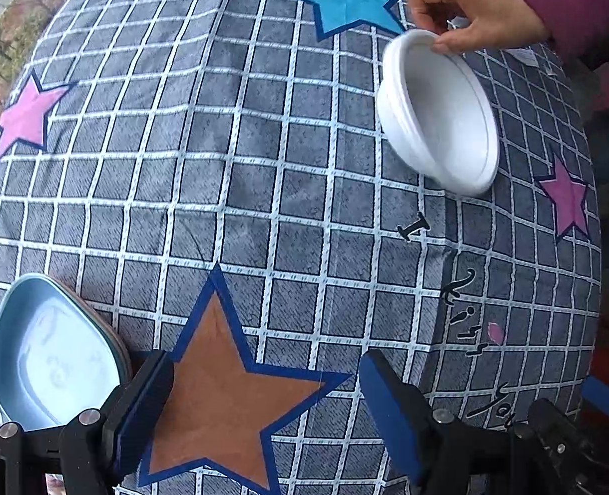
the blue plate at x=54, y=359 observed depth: 17.2 centimetres
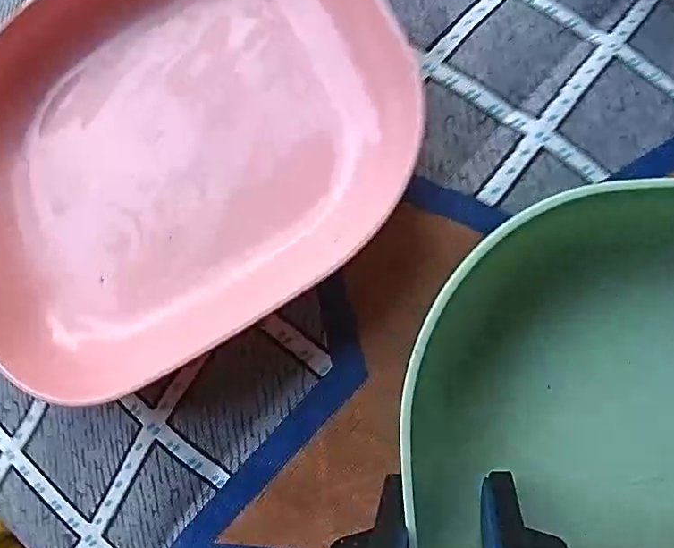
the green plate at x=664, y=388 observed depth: 10.6 centimetres
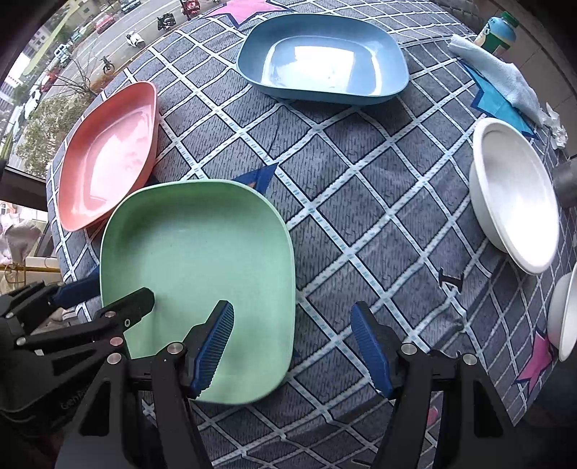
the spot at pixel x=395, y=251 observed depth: 13.2 centimetres
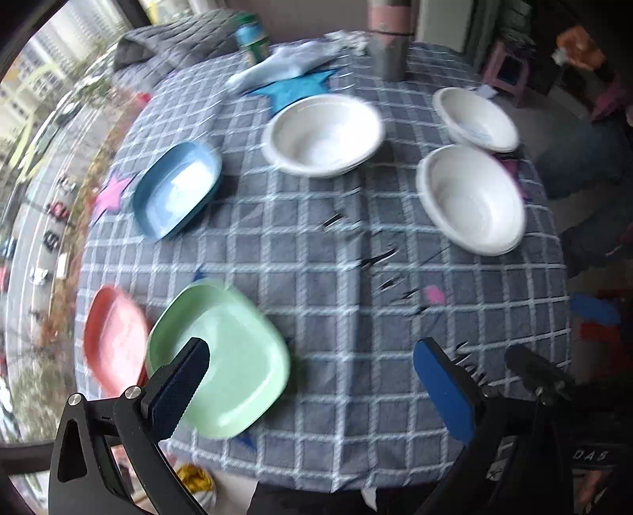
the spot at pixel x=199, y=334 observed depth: 22.4 centimetres
